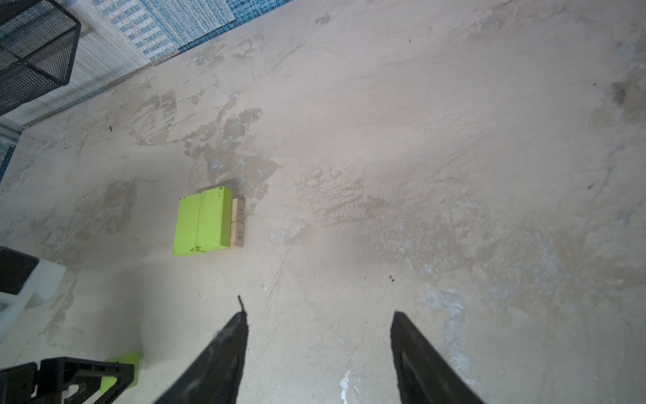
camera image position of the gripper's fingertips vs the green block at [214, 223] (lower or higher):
lower
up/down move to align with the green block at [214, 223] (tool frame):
3.8 centimeters down
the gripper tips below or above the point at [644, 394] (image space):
above
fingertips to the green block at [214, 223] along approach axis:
13.7 centimeters
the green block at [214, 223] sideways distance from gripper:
10.5 centimeters to the left
